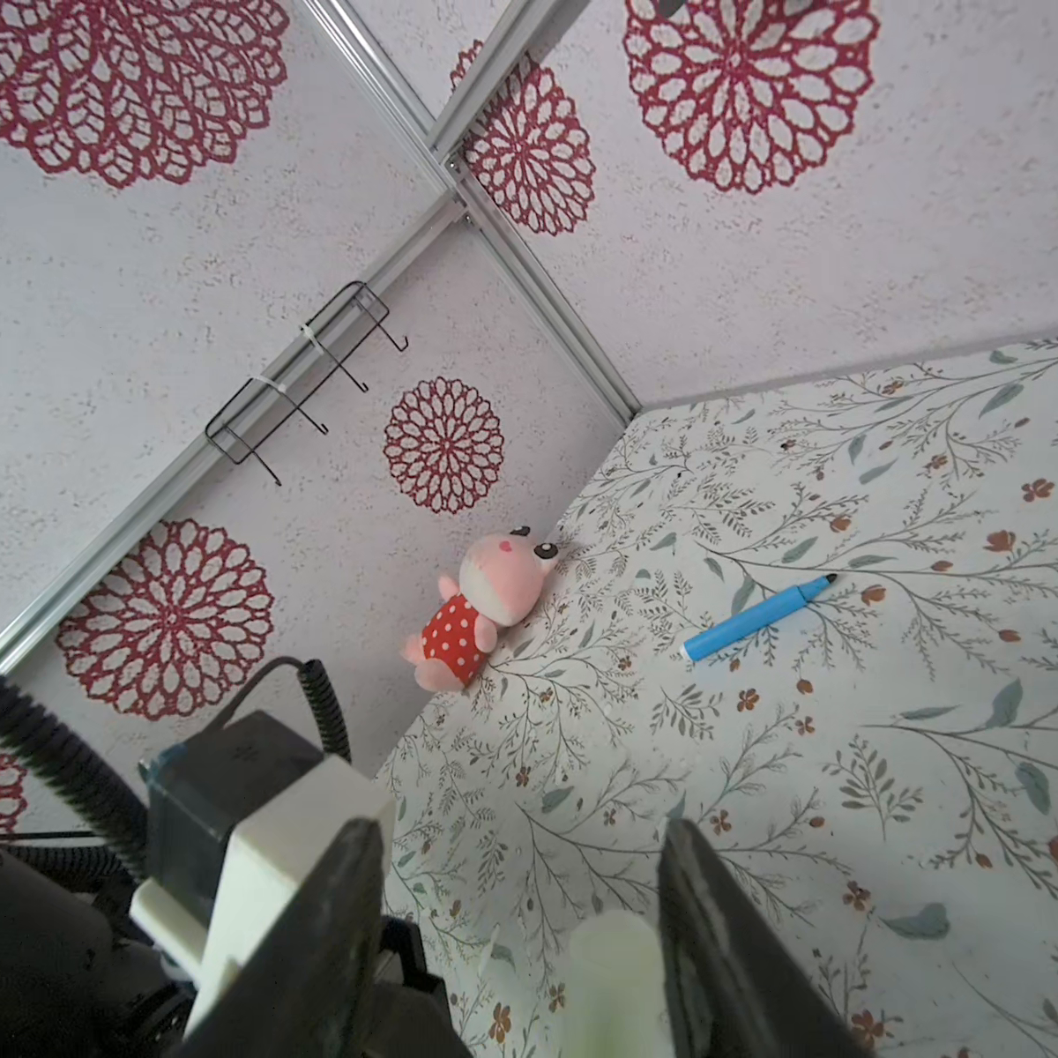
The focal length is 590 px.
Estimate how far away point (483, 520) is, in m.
0.828
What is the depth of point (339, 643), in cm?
73.9
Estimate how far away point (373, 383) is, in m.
0.747
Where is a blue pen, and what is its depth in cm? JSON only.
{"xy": [747, 622], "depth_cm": 43.8}
